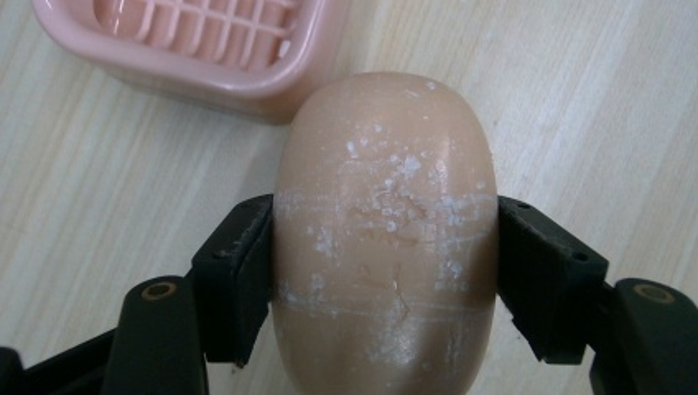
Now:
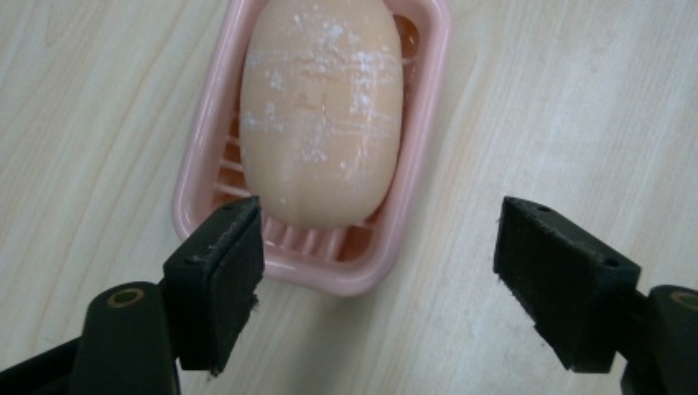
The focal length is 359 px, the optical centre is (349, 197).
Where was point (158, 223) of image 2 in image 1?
[48, 52]
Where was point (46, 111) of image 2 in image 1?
out of view
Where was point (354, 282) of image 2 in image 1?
[265, 82]
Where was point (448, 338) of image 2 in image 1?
hidden
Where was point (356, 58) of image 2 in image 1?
moved
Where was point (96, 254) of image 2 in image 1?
out of view
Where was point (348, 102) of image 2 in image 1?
moved
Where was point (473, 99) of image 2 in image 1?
out of view
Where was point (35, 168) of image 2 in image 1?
out of view
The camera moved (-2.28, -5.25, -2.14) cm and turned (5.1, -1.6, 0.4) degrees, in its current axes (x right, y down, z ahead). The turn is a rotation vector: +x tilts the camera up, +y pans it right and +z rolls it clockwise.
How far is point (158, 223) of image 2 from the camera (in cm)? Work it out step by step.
In image 1: (48, 52)
Lens distortion: small
Without the rotation = (48, 52) rotated by (-5.1, 1.6, -0.4) degrees = (73, 93)
Disparity in y = 93 - 223 = -130 px
Pixels from centre = 93 - 197 = -104 px
Depth = (focal length * move down - pixels from centre * move ahead) / disparity = (359 * (-5.25) - (-104) * (-2.14)) / (-130) = (-1884.75 - 222.56) / (-130) = -2107.31 / (-130) = 16.2 cm
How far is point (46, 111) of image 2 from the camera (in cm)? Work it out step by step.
In image 1: out of view, so can't triangulate
Estimated depth ~ 16.7 cm
